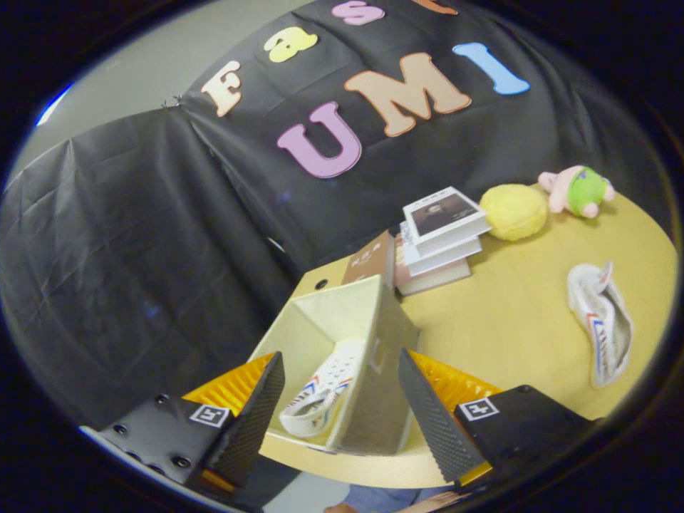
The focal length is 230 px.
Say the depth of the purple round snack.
I can't spot any purple round snack.
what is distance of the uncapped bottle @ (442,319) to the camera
I can't spot any uncapped bottle.
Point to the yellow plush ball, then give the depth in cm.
(514,211), 40.5 cm
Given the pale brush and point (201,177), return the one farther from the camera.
I can't answer that: there isn't a pale brush in the photo.
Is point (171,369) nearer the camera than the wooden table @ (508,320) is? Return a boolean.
false
